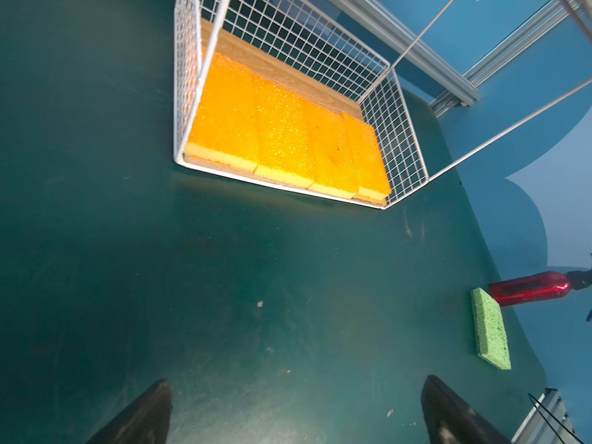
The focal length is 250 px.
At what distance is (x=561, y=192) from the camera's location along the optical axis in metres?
0.555

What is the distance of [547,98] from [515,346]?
510mm

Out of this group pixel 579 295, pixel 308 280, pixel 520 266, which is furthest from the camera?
pixel 520 266

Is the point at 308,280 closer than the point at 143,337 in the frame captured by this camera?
No

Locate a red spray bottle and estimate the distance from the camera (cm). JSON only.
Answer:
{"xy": [530, 288], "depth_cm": 46.8}

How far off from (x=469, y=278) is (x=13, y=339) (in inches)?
24.05

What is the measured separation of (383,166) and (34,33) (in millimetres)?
382

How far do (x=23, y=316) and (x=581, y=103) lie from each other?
897mm

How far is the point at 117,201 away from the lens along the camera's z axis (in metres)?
0.197

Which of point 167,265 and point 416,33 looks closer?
point 167,265

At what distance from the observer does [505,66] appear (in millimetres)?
641

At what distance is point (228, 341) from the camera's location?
0.650 feet

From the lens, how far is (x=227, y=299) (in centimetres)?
21.1

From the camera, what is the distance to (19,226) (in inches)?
6.34

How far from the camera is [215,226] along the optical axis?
0.233m

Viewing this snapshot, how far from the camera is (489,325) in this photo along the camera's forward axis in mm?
421

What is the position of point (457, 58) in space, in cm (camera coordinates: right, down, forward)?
(38.9, -36.4, 63.8)

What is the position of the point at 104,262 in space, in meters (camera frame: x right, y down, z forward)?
(-0.136, 0.027, 0.176)
